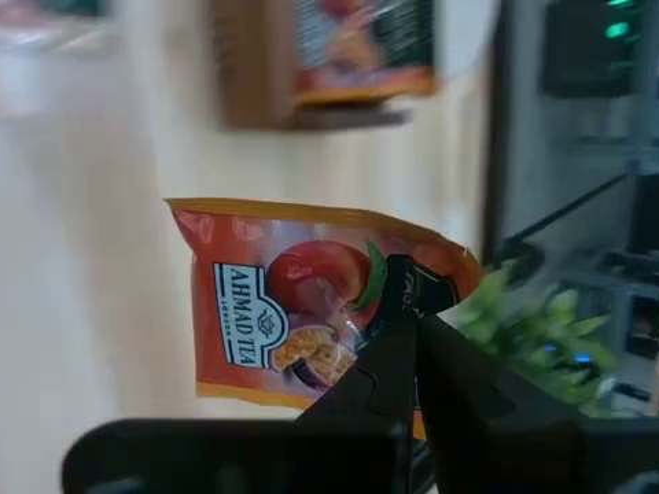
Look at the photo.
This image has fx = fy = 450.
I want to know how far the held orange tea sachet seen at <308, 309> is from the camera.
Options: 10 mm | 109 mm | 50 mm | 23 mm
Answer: 109 mm
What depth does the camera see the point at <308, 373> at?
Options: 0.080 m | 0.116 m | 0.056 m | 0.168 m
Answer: 0.116 m
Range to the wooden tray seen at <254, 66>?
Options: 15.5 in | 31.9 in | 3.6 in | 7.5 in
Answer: 7.5 in
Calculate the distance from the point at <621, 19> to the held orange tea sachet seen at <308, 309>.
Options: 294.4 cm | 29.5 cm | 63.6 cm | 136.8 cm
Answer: 294.4 cm
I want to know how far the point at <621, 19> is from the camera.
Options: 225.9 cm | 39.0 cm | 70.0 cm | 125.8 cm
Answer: 225.9 cm
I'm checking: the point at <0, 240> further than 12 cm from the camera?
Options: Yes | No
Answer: Yes
